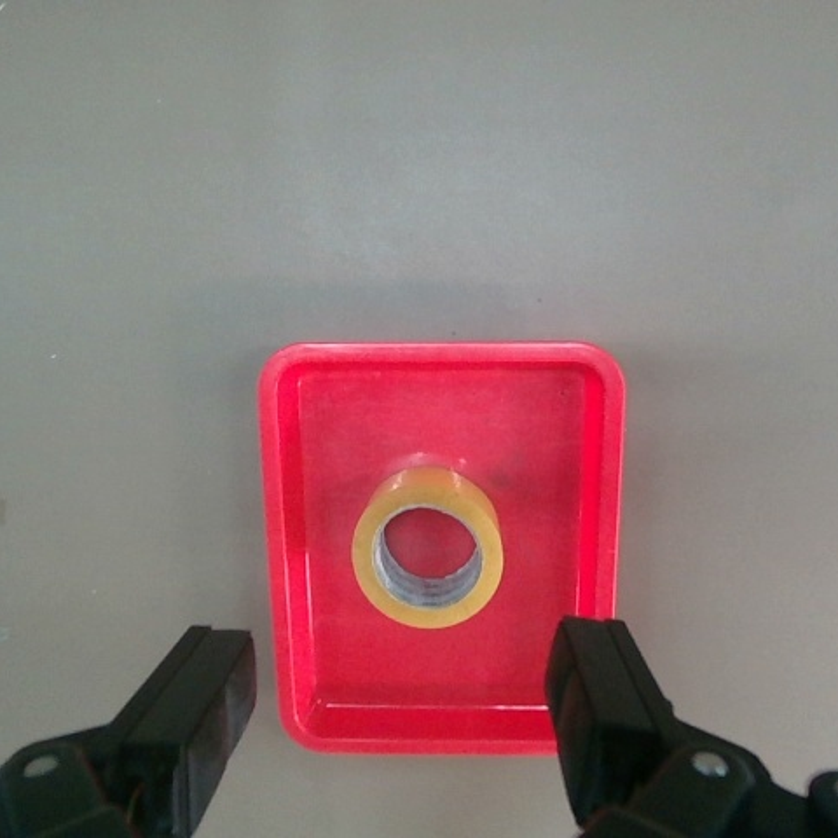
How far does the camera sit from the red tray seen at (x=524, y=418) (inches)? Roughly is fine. 20 inches
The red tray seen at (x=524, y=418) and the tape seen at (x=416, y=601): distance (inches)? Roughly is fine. 6 inches
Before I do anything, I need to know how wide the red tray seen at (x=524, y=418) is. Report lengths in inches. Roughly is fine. 10 inches
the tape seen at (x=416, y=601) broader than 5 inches nope
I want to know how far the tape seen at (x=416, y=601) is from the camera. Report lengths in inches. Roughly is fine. 20 inches
